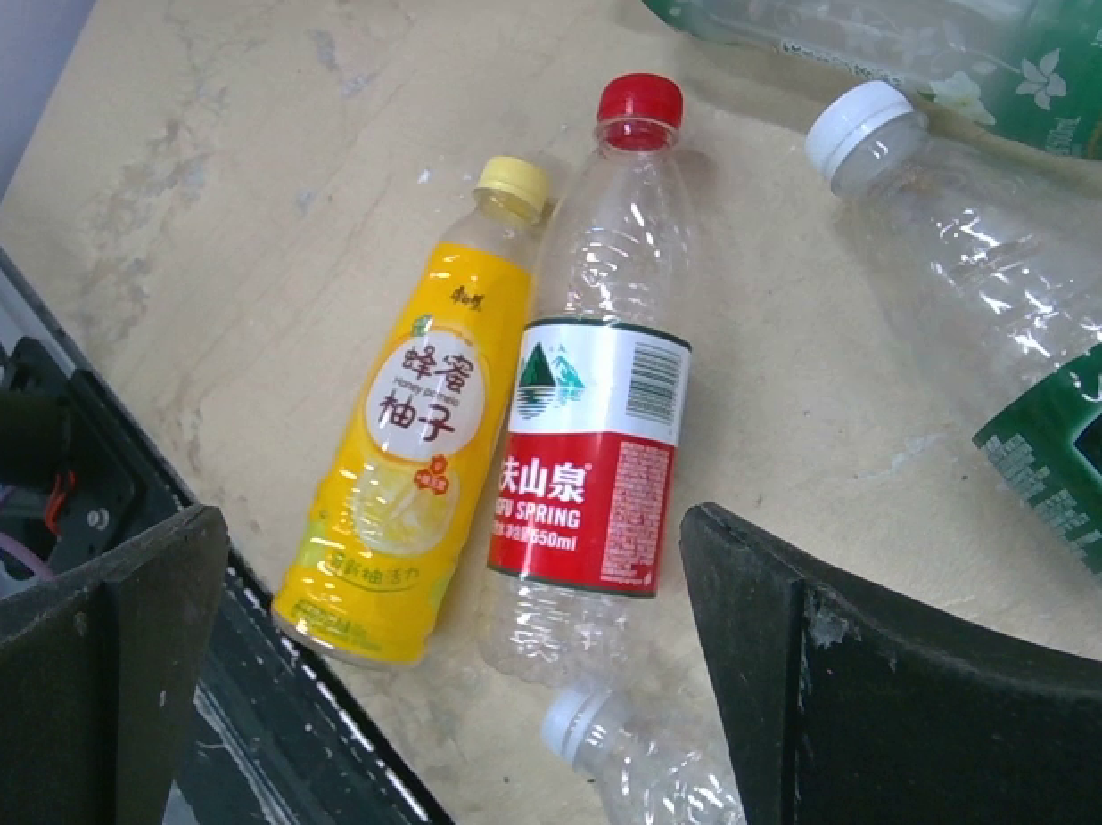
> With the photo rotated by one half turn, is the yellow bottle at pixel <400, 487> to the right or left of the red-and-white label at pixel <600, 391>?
right
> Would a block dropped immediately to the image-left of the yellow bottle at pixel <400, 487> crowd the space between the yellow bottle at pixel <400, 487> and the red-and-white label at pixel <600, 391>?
no
